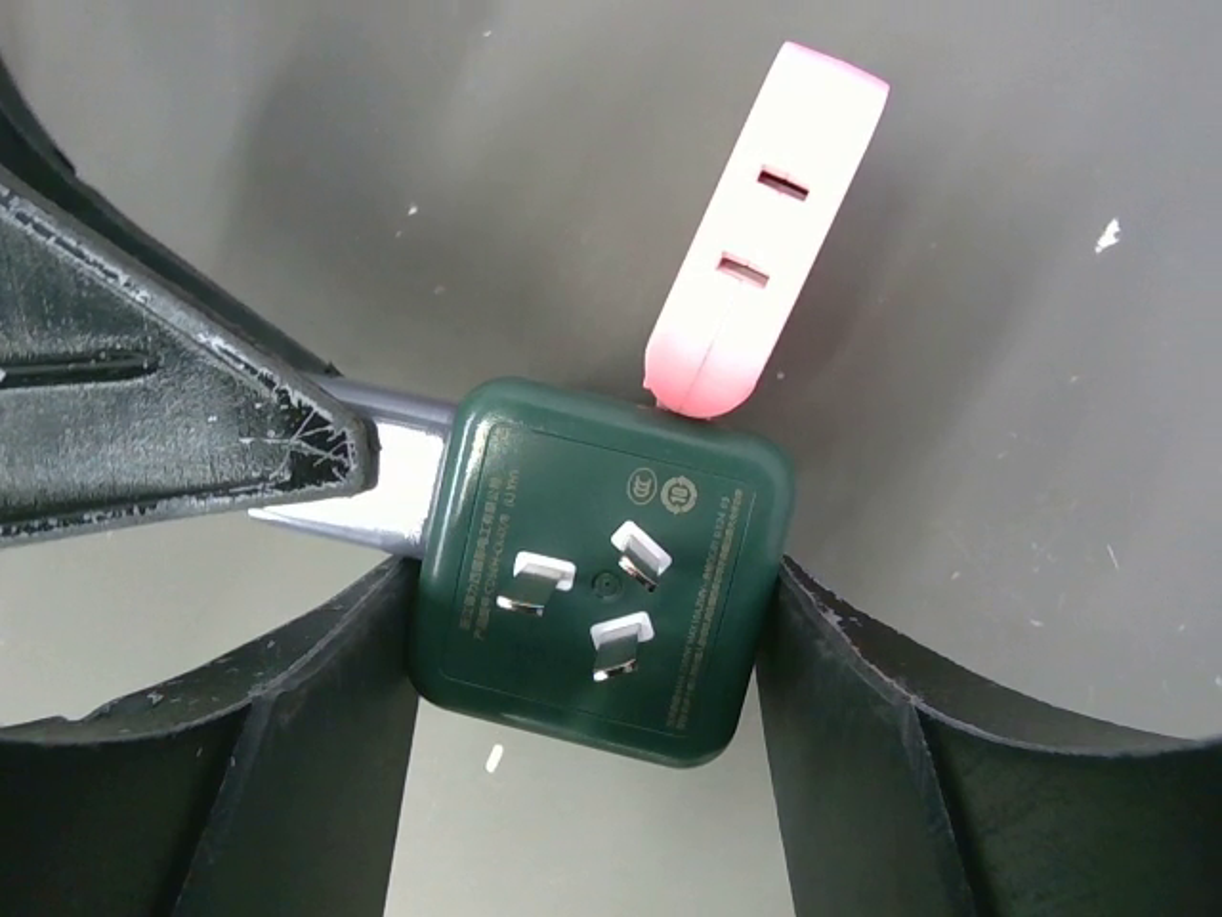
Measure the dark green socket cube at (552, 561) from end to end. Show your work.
Physical span: about 5.6 cm
Opposite edges: (430, 532), (766, 612)
Span in the image = sqrt((766 - 430)^2 + (612 - 532)^2) = 345 px
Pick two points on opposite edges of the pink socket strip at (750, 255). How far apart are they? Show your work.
Physical span: about 5.6 cm
Opposite edges: (678, 412), (840, 61)
Span in the image = sqrt((840 - 678)^2 + (412 - 61)^2) = 387 px
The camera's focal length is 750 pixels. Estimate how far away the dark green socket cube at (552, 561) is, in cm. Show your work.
Depth = focal length * physical span / span in the image = 750 * 5.6 / 345 = 12.2 cm
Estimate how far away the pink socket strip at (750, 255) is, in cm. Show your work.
Depth = focal length * physical span / span in the image = 750 * 5.6 / 387 = 10.9 cm
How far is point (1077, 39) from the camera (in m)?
0.147
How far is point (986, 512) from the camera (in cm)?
16.0
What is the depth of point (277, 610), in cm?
21.1
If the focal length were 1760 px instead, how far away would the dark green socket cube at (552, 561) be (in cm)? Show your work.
Depth = focal length * physical span / span in the image = 1760 * 5.6 / 345 = 28.6 cm
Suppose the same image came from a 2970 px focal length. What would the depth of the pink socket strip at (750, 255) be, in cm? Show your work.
Depth = focal length * physical span / span in the image = 2970 * 5.6 / 387 = 43.0 cm
